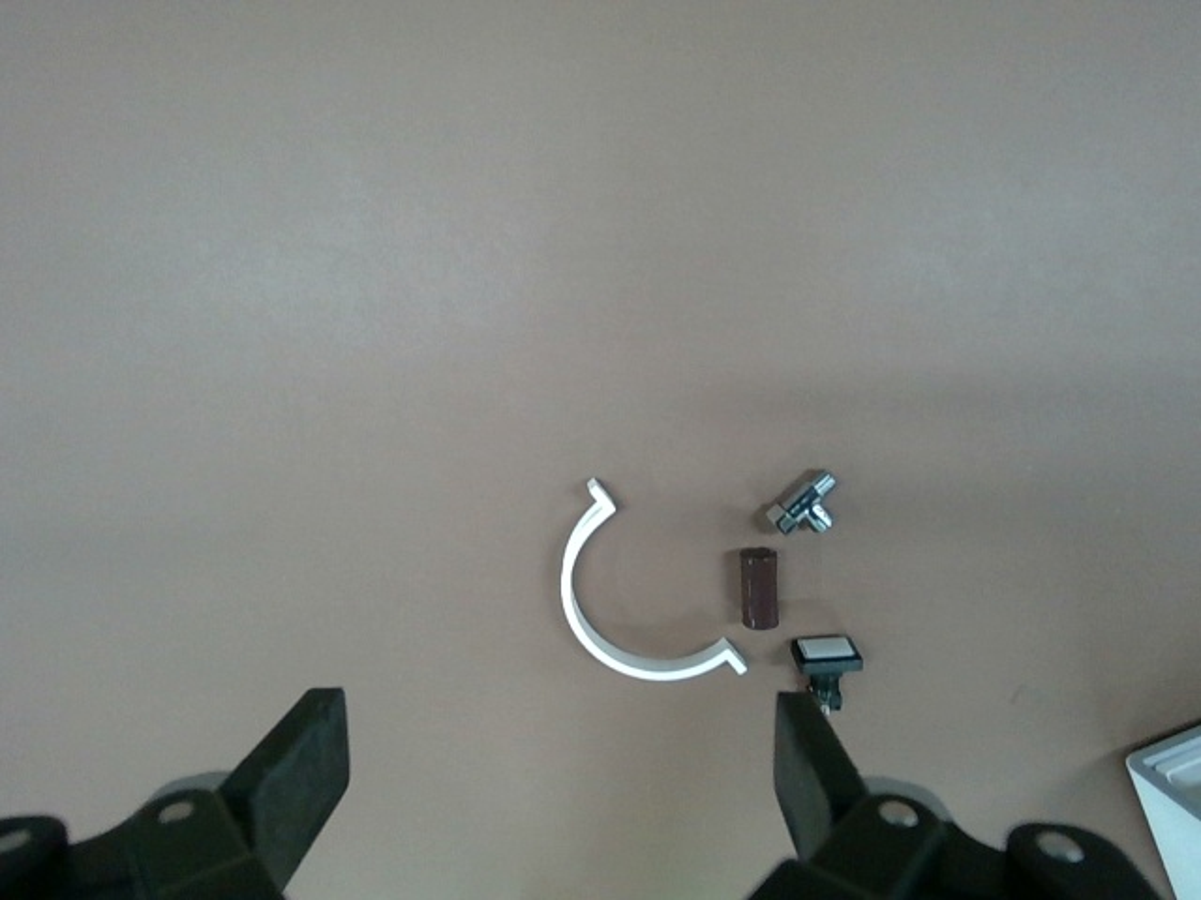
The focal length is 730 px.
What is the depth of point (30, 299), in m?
0.55
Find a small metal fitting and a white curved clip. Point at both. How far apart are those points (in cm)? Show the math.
Small metal fitting: at (802, 507), depth ≈ 56.9 cm
White curved clip: at (640, 666), depth ≈ 59.8 cm
Difference across the image ≈ 18.3 cm
Depth difference = 59.8 - 56.9 = 2.9 cm
Straight-line distance = sqrt(difference across the image^2 + depth difference^2) = sqrt(18.3^2 + 2.9^2) = 18.5 cm
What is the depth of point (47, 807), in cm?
62.6
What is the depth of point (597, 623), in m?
0.60
